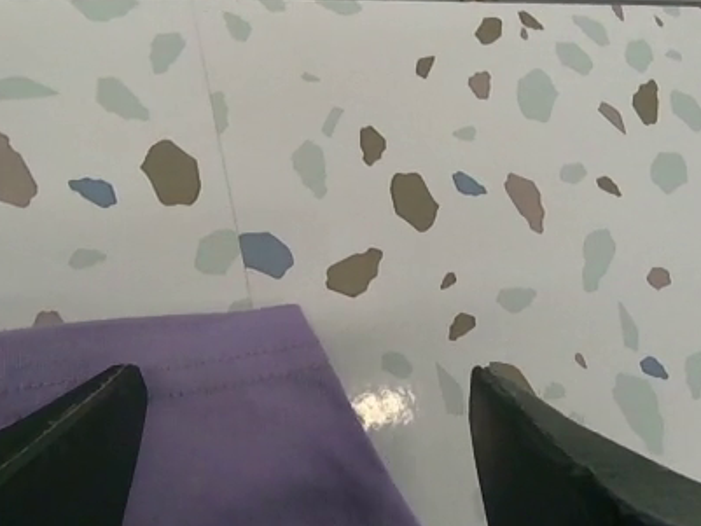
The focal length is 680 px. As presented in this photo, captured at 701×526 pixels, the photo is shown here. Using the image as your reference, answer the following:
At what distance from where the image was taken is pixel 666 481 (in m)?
0.085

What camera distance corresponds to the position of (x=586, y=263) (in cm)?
22.3

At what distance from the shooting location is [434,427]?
0.188 m

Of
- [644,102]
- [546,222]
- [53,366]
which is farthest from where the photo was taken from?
[644,102]

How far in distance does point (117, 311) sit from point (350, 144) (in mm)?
83

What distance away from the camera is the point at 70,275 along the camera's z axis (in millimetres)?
165

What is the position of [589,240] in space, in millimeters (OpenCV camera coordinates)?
(79, -7, 226)

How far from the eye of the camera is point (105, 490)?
0.121 meters

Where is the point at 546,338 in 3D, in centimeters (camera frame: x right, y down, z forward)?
(6.0, 2.3, 20.9)

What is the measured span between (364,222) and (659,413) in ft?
0.370

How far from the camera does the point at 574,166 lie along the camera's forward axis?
23.2 cm

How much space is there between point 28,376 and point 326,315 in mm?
75

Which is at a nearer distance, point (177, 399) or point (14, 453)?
point (14, 453)

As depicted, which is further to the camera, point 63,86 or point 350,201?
point 350,201

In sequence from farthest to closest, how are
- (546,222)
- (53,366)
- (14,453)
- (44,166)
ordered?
1. (546,222)
2. (44,166)
3. (53,366)
4. (14,453)

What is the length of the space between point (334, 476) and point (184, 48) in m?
0.124

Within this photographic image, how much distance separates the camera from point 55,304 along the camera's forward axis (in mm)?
162

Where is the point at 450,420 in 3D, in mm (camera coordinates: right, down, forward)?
(28, 44, 190)

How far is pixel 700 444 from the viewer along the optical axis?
0.716 ft

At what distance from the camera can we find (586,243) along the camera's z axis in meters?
0.225

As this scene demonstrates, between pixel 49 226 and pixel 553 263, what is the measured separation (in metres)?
0.148

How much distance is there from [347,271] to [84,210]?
0.233 feet

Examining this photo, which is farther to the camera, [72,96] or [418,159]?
[418,159]
